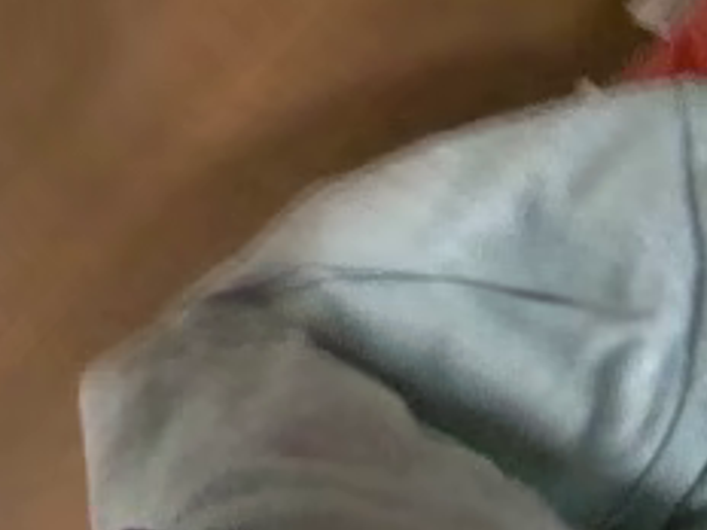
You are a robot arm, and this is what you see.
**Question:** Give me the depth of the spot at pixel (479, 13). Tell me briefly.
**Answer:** Estimated at 23.7 centimeters.

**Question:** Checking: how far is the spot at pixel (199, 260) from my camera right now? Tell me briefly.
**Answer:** The camera is 25.2 centimeters from the spot at pixel (199, 260).

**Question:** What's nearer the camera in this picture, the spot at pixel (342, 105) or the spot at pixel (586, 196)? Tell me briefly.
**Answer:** Looks like the spot at pixel (586, 196).

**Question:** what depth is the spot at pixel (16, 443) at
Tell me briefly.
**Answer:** Its depth is about 26.3 centimeters.

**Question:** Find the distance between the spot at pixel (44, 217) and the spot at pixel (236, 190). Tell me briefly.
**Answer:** Around 6.0 centimeters, point to point.

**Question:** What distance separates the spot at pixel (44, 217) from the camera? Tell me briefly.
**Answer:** The camera is 27.0 centimeters from the spot at pixel (44, 217).

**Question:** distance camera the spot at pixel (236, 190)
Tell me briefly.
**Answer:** 25.1 centimeters from the camera.

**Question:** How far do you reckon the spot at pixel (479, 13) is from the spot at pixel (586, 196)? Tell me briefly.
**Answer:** Estimated: 7.7 centimeters.

